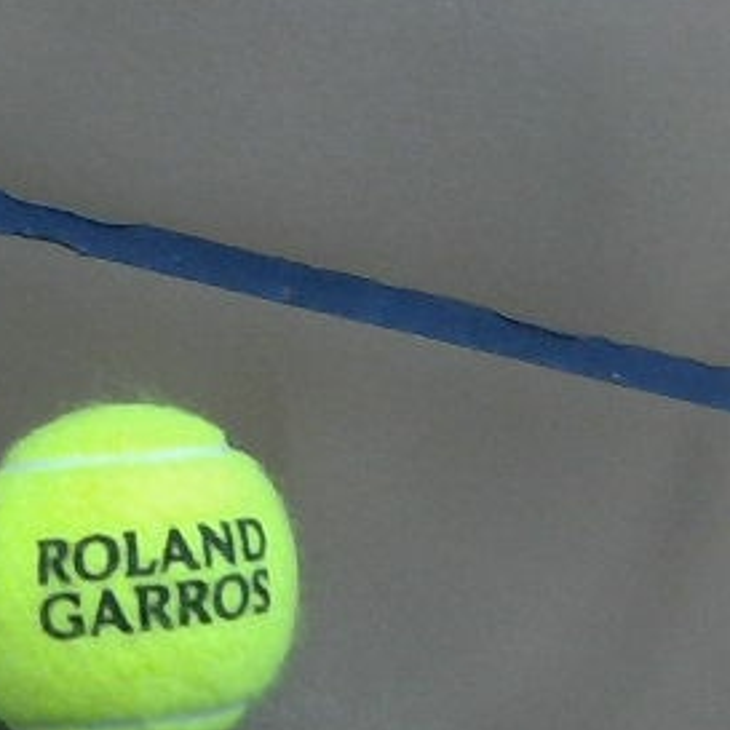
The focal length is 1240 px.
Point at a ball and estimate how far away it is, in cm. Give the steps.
Pixel: (121, 562)
Endpoints: (5, 722), (240, 451)
Apparent size = sqrt((240 - 5)^2 + (722 - 451)^2) = 359 px
Physical size ≈ 6.5 cm
Distance = focal length * physical size / apparent size = 1240 * 6.5 / 359 = 22.5 cm
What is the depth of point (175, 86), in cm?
28.6
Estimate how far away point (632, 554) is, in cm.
28.4
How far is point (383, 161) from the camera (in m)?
0.287
